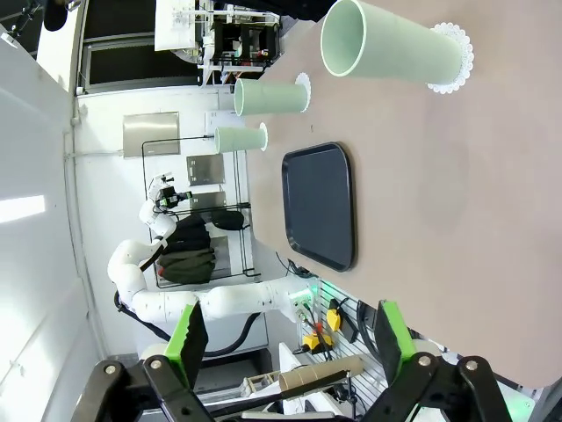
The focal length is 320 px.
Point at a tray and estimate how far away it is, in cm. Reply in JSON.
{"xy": [317, 171], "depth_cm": 71.2}
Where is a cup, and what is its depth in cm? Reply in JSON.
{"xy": [367, 41], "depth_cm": 25.3}
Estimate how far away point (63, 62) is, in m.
3.367
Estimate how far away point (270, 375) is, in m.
3.406
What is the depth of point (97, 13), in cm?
355.5
